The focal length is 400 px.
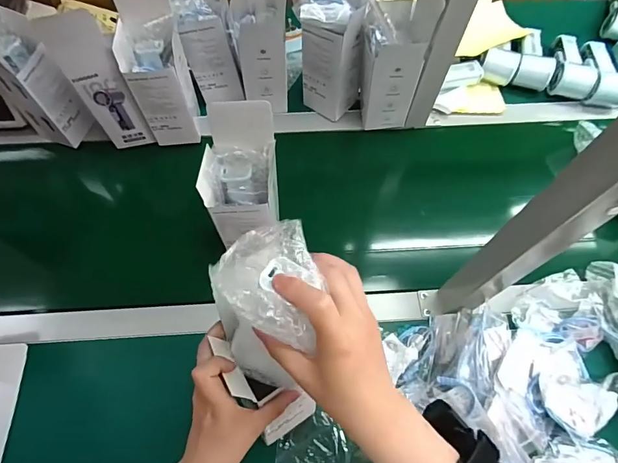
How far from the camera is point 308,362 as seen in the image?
27.0 cm

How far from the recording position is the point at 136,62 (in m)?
0.564

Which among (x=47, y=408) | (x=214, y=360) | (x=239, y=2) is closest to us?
(x=214, y=360)

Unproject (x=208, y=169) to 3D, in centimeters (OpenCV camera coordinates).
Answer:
(-11.3, -6.9, 44.4)

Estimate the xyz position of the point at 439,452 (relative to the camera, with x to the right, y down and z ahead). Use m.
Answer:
(0.093, 0.160, 0.283)

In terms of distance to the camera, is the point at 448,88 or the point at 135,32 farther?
the point at 448,88

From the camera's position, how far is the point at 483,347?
1.599 ft

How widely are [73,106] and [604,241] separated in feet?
2.981

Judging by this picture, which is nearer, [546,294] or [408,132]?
[546,294]

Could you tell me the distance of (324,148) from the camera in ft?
2.656

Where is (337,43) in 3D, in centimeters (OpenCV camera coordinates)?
(4.0, -27.3, 58.6)

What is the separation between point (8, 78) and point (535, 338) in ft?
2.663

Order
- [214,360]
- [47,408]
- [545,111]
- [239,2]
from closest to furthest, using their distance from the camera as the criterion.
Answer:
[214,360] → [47,408] → [239,2] → [545,111]

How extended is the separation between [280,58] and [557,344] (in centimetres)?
55.3

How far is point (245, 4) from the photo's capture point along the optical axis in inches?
23.01

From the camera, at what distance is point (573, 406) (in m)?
0.483

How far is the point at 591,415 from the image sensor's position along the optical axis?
1.582 ft

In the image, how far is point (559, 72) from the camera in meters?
0.728

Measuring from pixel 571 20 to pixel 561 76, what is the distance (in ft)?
0.841

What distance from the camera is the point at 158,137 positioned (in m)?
0.664

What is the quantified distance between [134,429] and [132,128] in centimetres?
46.5

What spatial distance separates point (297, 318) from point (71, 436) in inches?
18.52
